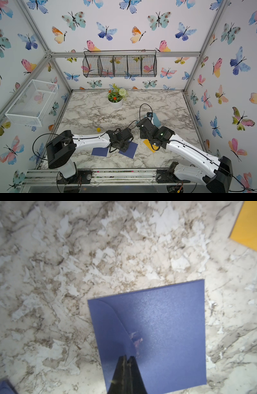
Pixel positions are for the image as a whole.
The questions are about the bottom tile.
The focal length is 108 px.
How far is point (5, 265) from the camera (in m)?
0.090
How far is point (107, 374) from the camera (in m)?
0.108
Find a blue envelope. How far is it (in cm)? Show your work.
Pixel: (166, 328)
Edge pixels: (98, 351), (205, 332)
Apparent span = √((205 − 98)² + (351 − 332)²) = 109 px
True span ≈ 10.6 cm
Distance from the camera = focal length × true span / apparent span = 108 × 10.6 / 109 = 10.5 cm
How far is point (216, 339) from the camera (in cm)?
11.1
